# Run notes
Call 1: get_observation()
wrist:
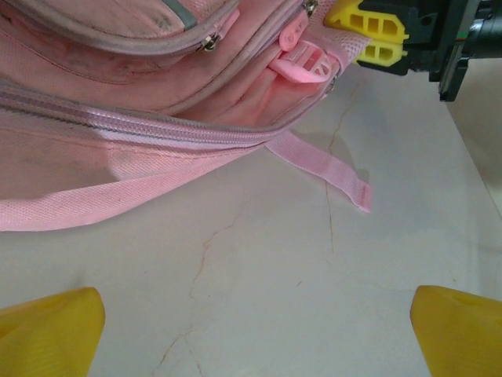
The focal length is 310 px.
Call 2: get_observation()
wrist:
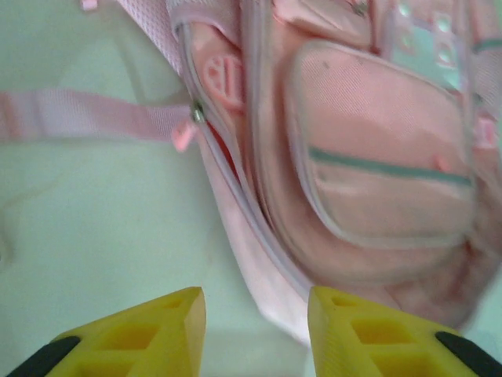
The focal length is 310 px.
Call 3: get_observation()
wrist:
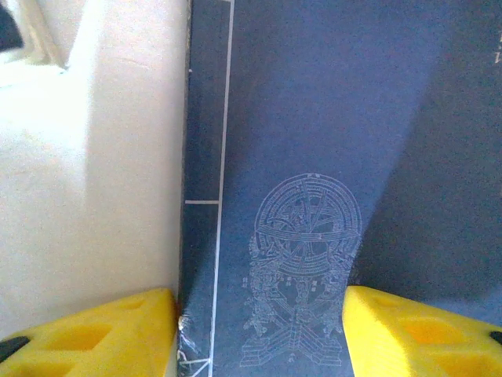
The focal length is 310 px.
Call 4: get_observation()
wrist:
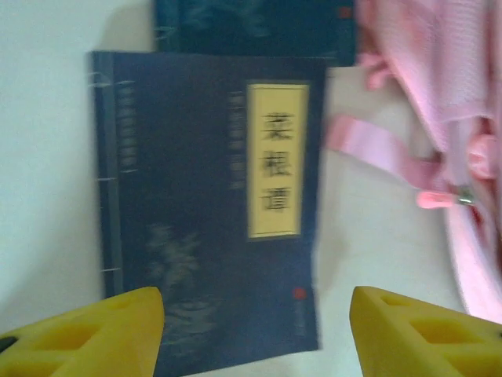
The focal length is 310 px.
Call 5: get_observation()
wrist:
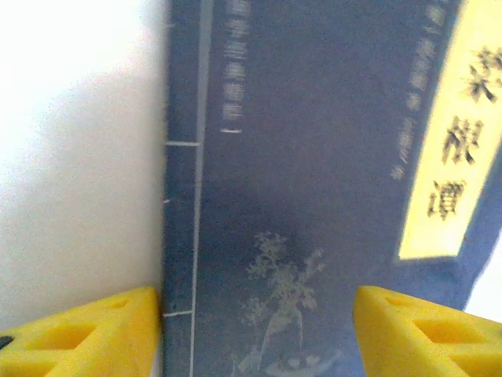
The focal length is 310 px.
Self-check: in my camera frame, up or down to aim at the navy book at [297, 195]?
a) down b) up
b)
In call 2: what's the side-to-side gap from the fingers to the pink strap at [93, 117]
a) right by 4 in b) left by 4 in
b)
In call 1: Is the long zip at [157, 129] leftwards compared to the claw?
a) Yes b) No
a)
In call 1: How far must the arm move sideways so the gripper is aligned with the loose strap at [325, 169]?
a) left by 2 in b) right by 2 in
b)
